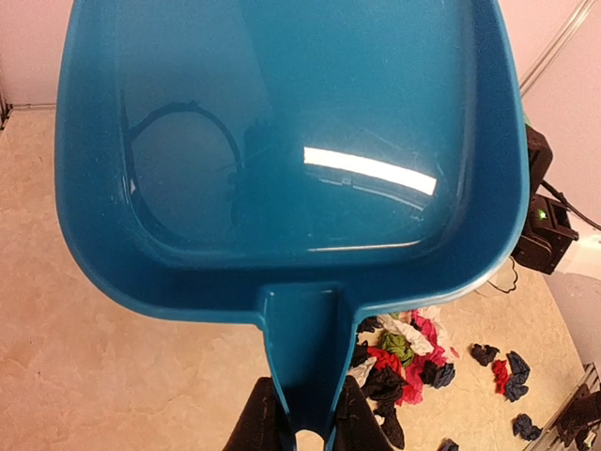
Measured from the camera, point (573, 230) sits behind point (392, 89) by 19 cm.
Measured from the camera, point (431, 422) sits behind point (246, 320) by 30 cm.
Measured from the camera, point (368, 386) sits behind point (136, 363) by 6 cm.
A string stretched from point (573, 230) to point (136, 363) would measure 48 cm.
